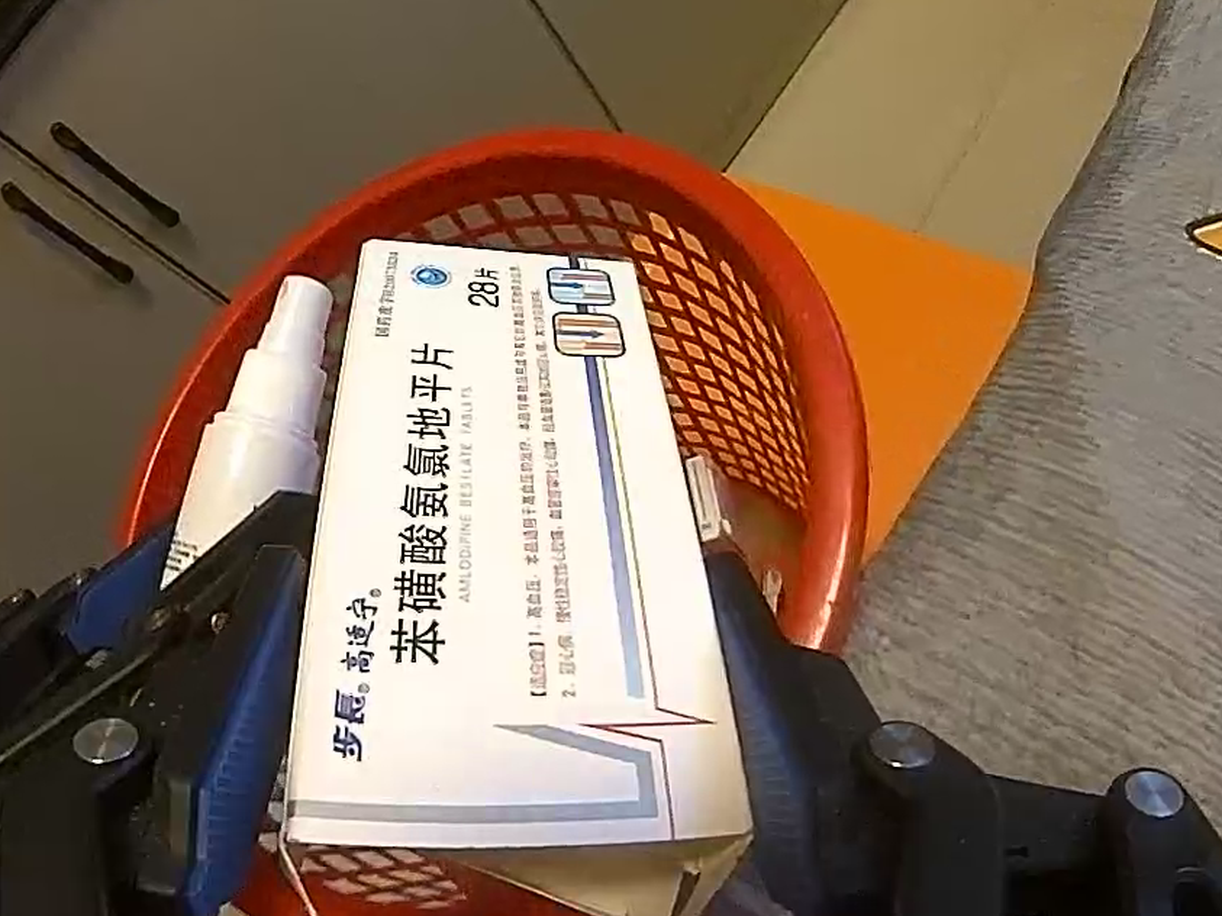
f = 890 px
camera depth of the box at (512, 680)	0.10 metres
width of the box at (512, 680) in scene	0.05 metres
